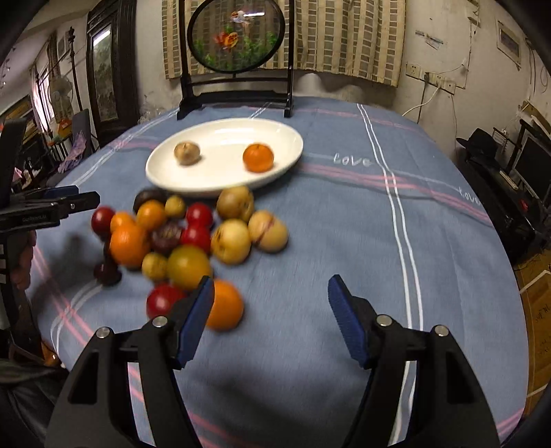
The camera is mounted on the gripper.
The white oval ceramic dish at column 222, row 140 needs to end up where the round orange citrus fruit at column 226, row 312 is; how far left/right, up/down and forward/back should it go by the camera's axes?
right by 2.6 inches, down by 8.8 inches, back by 9.7 inches

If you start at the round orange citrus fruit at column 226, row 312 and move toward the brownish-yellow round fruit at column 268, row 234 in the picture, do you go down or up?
up

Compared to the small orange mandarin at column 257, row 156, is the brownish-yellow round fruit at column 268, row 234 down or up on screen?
down

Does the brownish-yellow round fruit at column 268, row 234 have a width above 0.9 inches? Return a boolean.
true

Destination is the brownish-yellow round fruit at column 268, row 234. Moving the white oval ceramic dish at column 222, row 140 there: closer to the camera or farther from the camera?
closer

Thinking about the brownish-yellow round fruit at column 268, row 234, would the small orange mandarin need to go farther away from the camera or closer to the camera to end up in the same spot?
closer

